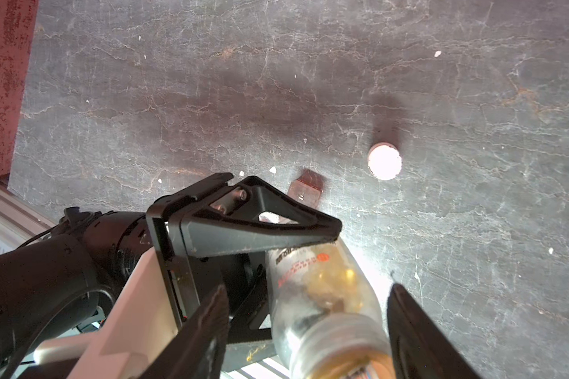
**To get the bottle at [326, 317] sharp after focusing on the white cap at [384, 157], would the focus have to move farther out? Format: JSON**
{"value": "no"}

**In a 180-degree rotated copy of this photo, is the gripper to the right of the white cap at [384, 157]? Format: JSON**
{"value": "yes"}

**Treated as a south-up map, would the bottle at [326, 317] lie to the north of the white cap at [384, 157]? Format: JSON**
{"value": "yes"}

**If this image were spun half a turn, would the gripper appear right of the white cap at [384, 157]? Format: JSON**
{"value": "yes"}

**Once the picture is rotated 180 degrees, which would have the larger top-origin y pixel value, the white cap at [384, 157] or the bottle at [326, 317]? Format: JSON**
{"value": "the white cap"}

